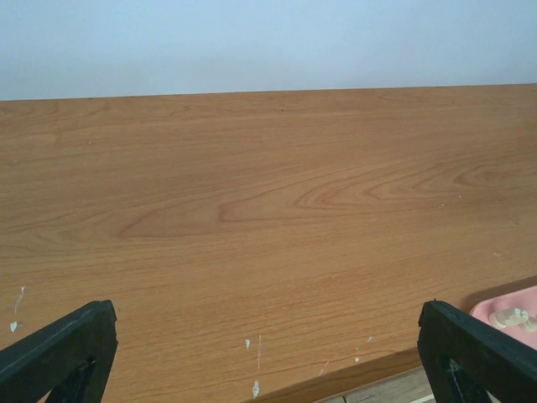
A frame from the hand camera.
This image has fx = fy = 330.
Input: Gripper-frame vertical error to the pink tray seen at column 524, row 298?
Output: It's 18.3 centimeters down.
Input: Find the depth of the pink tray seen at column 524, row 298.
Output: Looks like 37.1 centimeters.
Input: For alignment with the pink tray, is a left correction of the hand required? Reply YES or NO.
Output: NO
